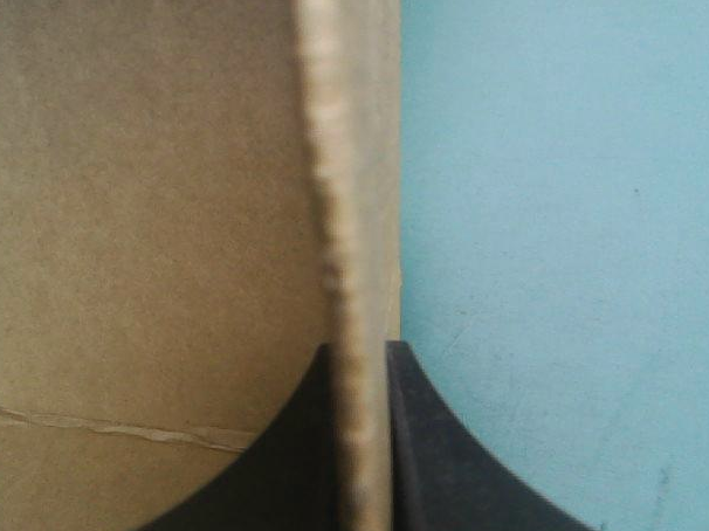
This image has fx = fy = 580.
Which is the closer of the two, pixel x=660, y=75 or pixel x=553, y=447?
pixel x=553, y=447

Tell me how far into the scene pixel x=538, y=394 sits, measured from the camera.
approx. 30.3 centimeters

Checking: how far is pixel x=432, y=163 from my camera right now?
approx. 34.0 centimeters

